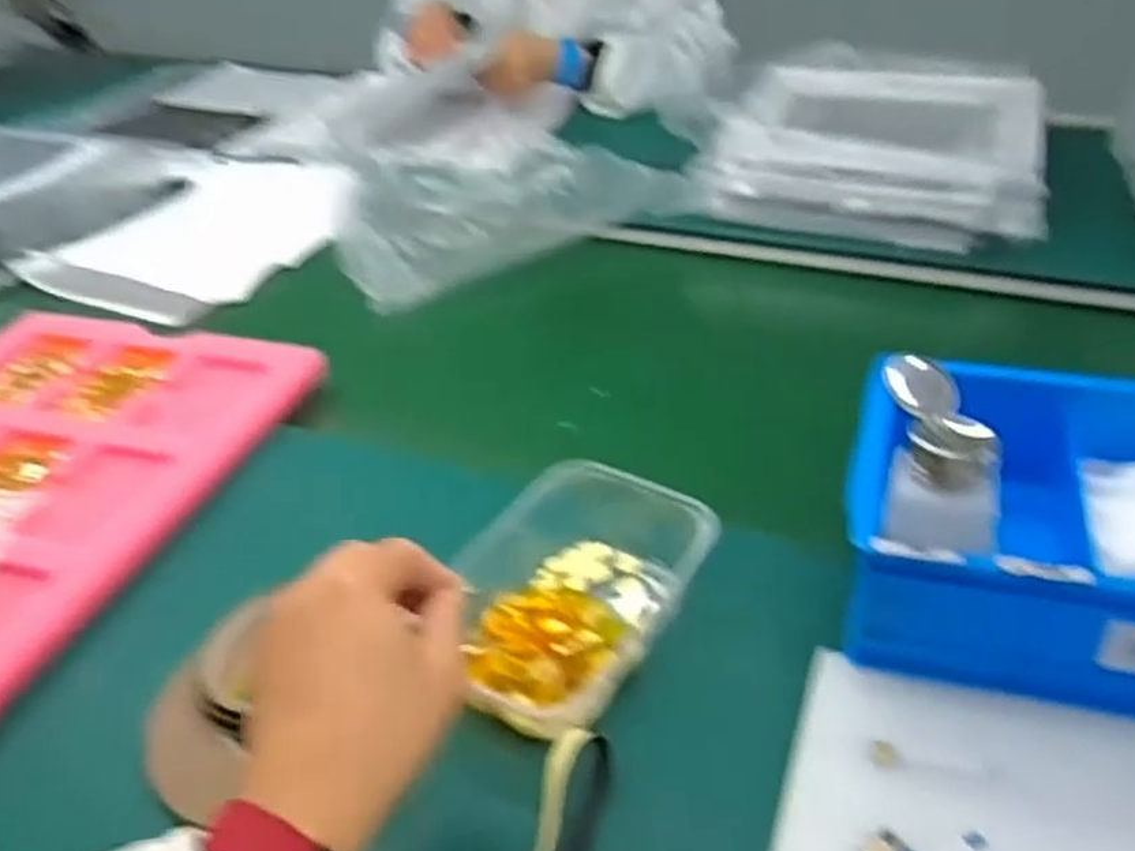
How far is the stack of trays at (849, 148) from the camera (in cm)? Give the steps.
Opposite edges: (705, 146), (1048, 194)
True size ≈ 36.4 cm
Size in the image = √((1048 − 705)² + (194 − 146)²) = 346 px
Focal length ≈ 960 px
Distance from the camera = focal length × true size / size in the image = 960 × 36.4 / 346 = 101.0 cm
